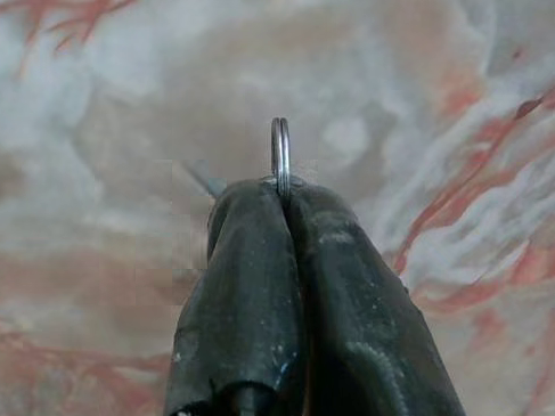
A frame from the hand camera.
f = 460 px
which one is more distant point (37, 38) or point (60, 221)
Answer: Point (60, 221) sits farther back.
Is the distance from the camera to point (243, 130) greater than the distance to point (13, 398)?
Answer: No
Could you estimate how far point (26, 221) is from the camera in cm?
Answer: Close to 21.1 centimeters.
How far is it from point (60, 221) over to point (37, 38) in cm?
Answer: Estimated: 8.6 centimeters.
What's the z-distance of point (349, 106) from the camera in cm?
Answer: I'd say 22.9 centimeters.
